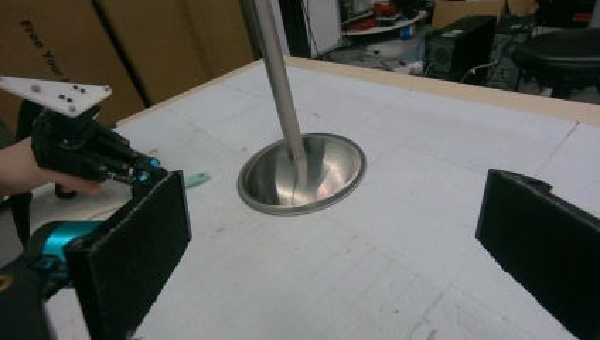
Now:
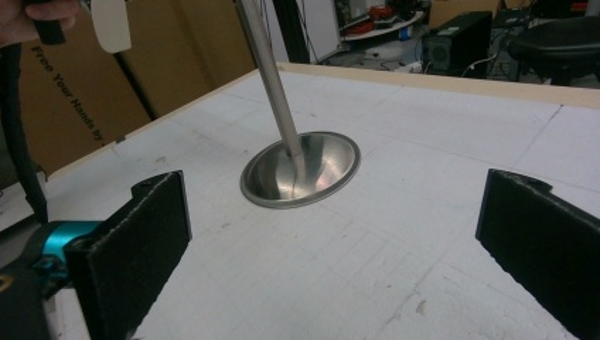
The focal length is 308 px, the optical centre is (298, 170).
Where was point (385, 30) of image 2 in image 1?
[387, 27]
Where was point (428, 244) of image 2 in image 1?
[438, 266]
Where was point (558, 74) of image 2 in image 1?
[559, 84]
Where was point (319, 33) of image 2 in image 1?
[320, 26]
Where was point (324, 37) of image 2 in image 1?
[326, 31]
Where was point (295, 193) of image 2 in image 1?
[295, 199]
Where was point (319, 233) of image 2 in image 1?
[321, 245]
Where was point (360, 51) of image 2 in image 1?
[360, 47]
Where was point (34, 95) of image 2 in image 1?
[22, 72]
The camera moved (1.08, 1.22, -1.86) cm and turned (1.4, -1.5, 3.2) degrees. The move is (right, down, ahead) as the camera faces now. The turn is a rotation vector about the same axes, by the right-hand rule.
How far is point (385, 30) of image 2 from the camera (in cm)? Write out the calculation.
Match in image 1: (387, 27)
Lens distortion: small
Without the rotation = (387, 27) rotated by (-1.4, 1.5, -3.2) degrees = (387, 30)
Disparity in x = 387 - 385 = 2 px, too small to triangulate
Depth: about 263.9 cm
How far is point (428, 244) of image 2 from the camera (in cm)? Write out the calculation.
Match in image 1: (438, 266)
Lens distortion: small
Without the rotation = (438, 266) rotated by (-1.4, 1.5, -3.2) degrees = (454, 267)
Disparity in x = 454 - 428 = 26 px
Pixels from centre = 454 - 298 = 156 px
Depth = (focal length * move right - pixels from centre * move ahead) / disparity = (308 * 1.08 - 156 * (-1.86)) / 26 = (332.64 - (-290.16)) / 26 = 622.8 / 26 = 24.0 cm
